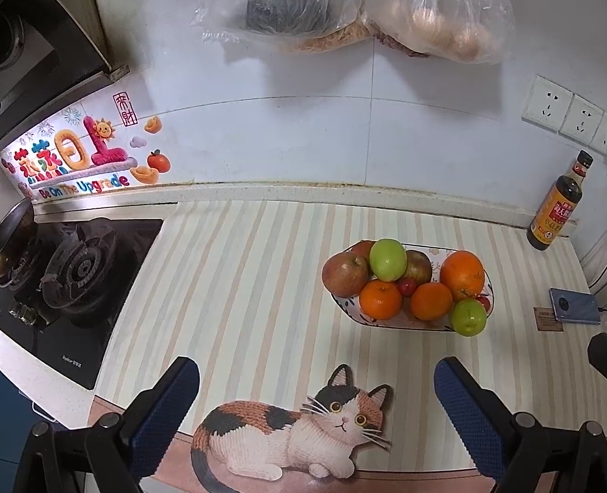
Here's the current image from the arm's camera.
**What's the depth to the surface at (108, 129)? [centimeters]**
About 49.9 centimeters.

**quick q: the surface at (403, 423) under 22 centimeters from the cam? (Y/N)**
N.

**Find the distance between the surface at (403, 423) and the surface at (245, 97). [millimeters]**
About 562 millimeters.

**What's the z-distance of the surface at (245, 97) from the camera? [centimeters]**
About 43.8 centimeters.

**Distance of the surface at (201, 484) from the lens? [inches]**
About 11.0 inches.

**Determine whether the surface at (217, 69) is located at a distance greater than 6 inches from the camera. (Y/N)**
Y.

